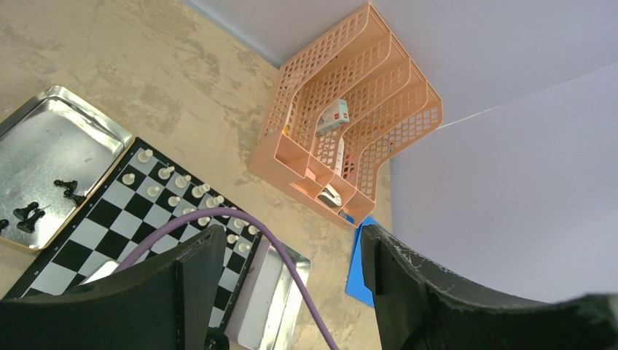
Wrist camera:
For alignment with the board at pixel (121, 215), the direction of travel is left.
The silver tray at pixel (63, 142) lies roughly 445mm from the fingertips.
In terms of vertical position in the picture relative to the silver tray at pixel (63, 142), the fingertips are further down.
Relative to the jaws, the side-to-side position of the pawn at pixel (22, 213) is 345mm left.
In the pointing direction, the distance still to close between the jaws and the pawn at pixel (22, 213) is 140mm.
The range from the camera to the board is 446mm.
